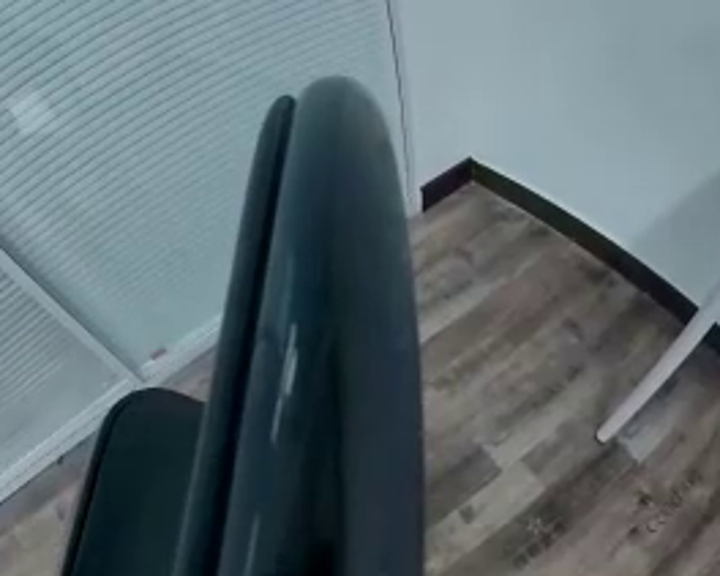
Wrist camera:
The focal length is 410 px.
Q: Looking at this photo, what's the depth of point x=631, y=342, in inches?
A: 44.6
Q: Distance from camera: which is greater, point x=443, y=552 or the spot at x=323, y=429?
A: point x=443, y=552
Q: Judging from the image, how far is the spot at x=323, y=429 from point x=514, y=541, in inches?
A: 38.8
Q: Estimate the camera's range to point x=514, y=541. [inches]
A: 31.9
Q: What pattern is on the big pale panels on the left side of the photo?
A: Thin parallel stripes
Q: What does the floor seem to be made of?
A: Wood or wood-look planks
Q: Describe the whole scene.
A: A tall, dark, smooth object with a rounded top fills the middle of the view, with another dark rounded shape at the lower left. Behind them is an indoor space with pale striped panels on the left and a plain pale wall on the right. A slim white leg-like piece comes in from the right edge.
